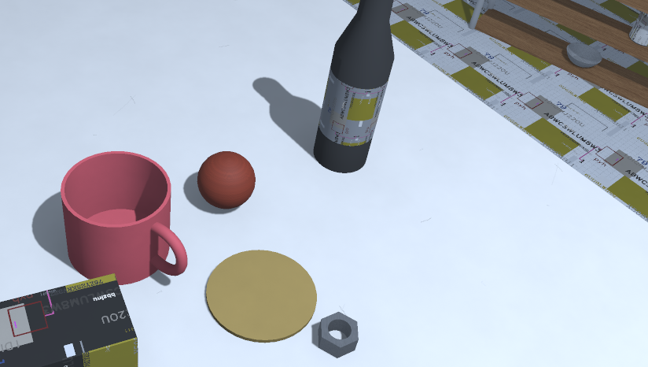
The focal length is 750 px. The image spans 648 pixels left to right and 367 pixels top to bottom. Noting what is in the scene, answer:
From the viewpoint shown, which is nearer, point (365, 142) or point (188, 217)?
point (188, 217)

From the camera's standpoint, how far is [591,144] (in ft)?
6.686

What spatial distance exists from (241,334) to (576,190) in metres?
0.435

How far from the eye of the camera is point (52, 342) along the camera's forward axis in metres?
0.524

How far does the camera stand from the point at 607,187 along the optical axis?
6.301ft

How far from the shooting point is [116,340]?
0.533 meters

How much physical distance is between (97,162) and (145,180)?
47mm

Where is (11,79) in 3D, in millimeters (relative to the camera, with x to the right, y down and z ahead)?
(-347, -115, 831)

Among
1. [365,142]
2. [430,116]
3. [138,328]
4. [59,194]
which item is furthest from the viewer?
[430,116]

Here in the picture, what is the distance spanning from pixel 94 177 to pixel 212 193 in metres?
0.108

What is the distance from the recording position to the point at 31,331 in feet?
1.730

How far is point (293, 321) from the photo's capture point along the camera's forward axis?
0.660 metres

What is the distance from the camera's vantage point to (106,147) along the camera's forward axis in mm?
780

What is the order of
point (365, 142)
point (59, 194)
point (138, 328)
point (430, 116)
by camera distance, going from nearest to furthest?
point (138, 328), point (59, 194), point (365, 142), point (430, 116)

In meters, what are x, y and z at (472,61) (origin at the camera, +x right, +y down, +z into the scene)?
(0.442, -0.365, 2.234)

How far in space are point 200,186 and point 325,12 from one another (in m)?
0.415

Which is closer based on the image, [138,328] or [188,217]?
[138,328]

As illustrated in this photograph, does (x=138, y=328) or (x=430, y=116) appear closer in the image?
(x=138, y=328)

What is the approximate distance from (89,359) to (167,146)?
31.3 cm

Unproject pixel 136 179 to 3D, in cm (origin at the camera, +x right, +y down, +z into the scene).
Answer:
(-17.3, -0.4, 69.0)

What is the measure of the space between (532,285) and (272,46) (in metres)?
0.444

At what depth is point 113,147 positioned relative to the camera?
782mm

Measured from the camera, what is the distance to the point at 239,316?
0.654m
